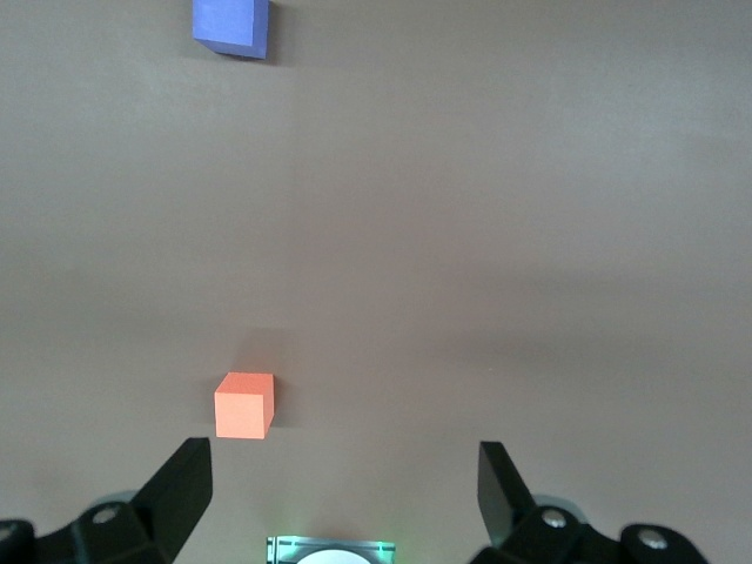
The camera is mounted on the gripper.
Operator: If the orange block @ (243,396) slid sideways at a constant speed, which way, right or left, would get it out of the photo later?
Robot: right
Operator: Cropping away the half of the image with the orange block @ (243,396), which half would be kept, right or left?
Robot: right
